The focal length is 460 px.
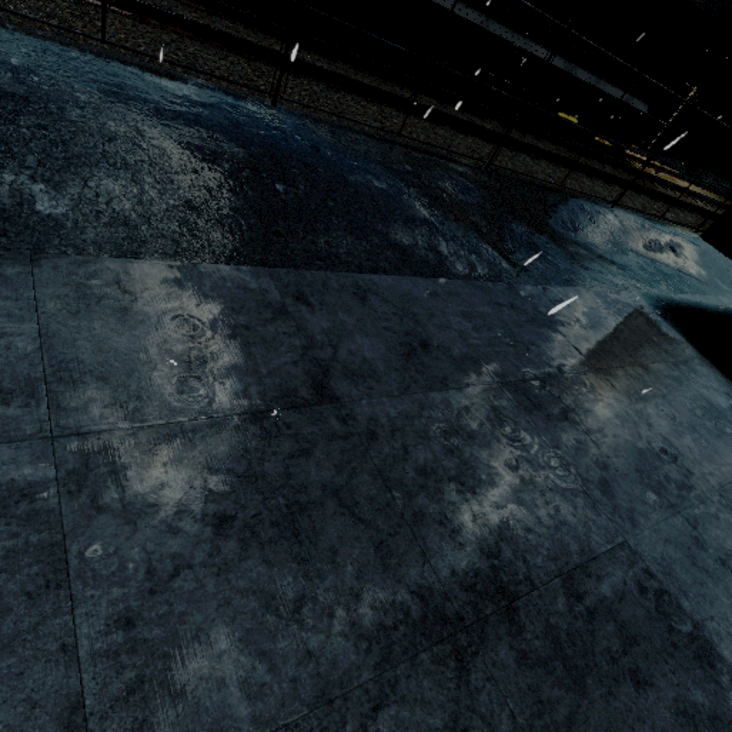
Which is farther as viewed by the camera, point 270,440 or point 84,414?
point 270,440

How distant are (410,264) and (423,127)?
442cm

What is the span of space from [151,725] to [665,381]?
16.2 ft

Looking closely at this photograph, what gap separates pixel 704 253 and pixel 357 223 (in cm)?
1075

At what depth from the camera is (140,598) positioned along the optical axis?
1451 mm

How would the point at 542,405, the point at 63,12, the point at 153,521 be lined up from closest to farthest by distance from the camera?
the point at 153,521, the point at 542,405, the point at 63,12

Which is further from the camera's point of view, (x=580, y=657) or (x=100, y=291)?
(x=100, y=291)

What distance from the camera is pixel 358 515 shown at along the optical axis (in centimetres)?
205

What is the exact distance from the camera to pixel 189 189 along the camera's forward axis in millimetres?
4214

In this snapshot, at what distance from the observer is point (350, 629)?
166cm

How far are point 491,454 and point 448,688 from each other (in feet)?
4.44

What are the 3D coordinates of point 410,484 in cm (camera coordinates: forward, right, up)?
(231, 22, -61)

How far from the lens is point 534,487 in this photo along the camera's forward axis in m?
2.68

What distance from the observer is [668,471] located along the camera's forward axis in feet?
11.2

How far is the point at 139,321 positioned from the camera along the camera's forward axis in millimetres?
2362

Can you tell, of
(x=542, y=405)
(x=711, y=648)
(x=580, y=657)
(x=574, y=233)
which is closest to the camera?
(x=580, y=657)

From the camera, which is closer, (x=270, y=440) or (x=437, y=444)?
(x=270, y=440)

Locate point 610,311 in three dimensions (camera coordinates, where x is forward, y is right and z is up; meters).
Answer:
(5.41, 2.76, 0.59)

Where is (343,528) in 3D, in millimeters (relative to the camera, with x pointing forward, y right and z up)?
(1963, -103, -721)

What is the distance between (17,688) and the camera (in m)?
1.17

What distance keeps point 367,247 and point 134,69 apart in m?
3.45

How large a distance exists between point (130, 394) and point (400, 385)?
5.04ft

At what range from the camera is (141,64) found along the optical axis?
559 cm
